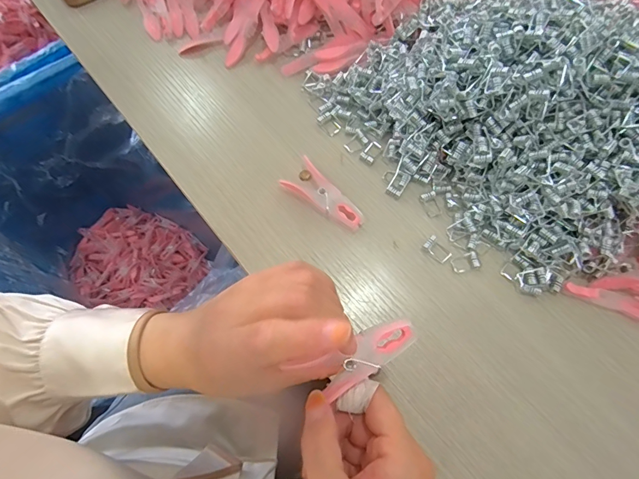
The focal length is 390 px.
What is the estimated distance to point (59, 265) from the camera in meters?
0.948

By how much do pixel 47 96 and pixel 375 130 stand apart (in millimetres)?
804

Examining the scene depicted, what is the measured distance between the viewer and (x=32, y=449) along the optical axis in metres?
0.222

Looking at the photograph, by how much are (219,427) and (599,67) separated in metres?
0.497

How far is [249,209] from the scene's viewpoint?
0.342 m

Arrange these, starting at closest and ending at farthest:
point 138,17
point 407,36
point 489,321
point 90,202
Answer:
point 489,321
point 407,36
point 138,17
point 90,202

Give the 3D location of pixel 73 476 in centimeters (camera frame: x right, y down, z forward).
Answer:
(-14.1, 13.6, 22.3)

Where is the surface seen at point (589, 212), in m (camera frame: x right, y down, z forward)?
(0.215, -0.022, 0.309)

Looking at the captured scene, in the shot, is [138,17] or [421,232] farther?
[138,17]

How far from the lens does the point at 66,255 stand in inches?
38.27

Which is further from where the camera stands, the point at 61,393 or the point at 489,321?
the point at 489,321

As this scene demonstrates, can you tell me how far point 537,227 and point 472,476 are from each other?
19.7 cm

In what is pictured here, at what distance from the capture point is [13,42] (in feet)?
2.842

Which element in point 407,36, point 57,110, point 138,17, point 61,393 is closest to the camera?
point 61,393

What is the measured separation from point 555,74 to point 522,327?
198 mm

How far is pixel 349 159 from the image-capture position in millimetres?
363

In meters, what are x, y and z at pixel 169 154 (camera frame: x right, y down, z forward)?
(-0.140, -0.080, 0.364)

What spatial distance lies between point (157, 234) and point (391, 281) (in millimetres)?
860

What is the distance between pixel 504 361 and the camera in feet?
0.983

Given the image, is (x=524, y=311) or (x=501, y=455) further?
(x=524, y=311)

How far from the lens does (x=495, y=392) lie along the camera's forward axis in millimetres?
292

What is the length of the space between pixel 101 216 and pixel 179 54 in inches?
31.25

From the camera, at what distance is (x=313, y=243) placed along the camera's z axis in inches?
12.84
